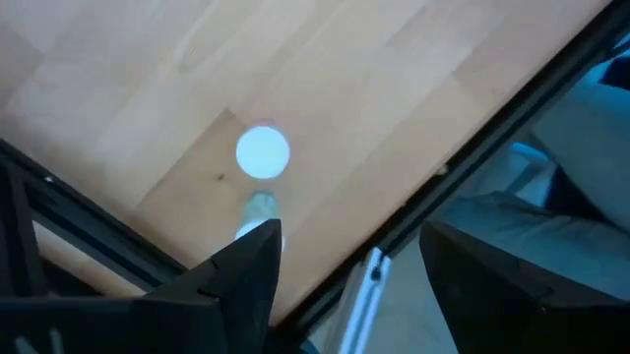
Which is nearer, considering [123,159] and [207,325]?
[207,325]

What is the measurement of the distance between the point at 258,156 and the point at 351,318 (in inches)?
5.50

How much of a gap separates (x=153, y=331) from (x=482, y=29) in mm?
260

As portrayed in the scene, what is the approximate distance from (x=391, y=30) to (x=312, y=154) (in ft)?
0.325

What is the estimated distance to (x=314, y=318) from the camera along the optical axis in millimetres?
262

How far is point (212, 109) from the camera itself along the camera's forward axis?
210mm

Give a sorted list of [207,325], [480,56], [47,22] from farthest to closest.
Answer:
[480,56], [47,22], [207,325]

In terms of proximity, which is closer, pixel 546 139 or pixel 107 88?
pixel 107 88

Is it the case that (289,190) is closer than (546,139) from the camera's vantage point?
Yes

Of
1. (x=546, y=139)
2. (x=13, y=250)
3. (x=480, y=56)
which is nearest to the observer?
(x=13, y=250)

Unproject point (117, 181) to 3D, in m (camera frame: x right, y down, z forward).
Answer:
(-0.135, 0.001, 0.213)

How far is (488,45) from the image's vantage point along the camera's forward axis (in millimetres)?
226

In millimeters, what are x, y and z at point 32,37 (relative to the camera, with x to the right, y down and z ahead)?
(-166, -83, 184)

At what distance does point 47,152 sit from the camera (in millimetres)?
202

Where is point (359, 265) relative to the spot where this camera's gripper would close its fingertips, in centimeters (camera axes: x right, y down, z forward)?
(2.3, 4.9, 14.1)

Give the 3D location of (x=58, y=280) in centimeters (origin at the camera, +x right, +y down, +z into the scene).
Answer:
(-17.3, 6.7, 21.0)

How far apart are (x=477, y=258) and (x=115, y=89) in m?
0.219

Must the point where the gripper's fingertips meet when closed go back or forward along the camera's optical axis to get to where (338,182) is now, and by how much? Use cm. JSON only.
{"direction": "forward", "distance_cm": 12.8}

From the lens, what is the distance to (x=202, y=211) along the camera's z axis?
0.228 m

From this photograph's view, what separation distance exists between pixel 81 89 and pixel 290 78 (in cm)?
13.0

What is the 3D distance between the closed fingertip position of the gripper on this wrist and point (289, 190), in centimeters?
12.8

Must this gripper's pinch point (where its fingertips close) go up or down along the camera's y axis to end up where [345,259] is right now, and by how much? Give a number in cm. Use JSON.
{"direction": "down", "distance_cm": 4.5}

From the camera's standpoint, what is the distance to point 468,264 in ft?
0.241

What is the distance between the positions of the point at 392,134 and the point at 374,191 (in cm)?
4.5

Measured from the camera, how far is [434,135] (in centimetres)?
23.9

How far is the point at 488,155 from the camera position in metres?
0.247

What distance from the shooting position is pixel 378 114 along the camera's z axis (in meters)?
0.228
